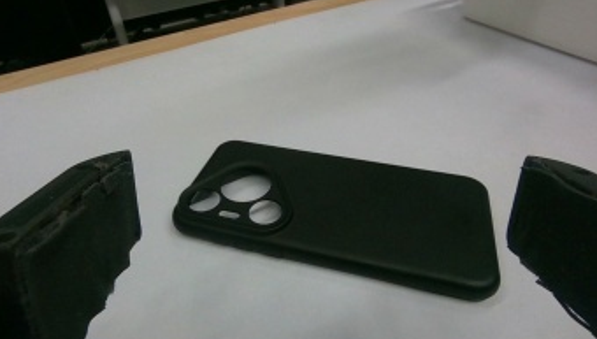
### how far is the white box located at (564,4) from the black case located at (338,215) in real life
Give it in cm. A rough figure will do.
31 centimetres

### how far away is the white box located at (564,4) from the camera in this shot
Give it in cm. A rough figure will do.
34 centimetres

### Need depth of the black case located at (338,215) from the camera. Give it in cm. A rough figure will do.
20 centimetres

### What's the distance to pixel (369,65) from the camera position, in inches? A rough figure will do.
14 inches

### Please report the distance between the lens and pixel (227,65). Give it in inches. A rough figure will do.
14 inches

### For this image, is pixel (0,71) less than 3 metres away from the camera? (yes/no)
yes

